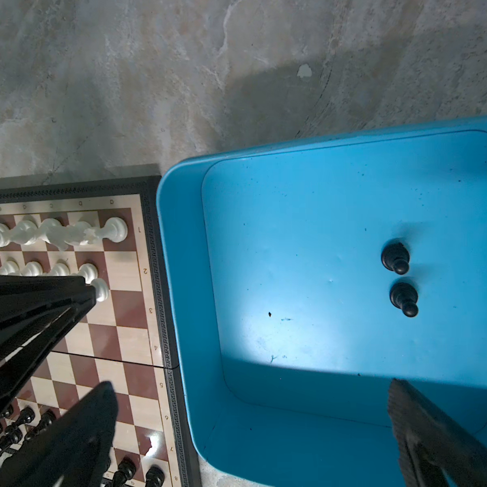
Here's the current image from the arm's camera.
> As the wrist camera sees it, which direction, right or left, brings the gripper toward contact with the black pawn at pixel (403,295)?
Right.
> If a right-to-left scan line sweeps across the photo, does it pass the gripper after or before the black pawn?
After.
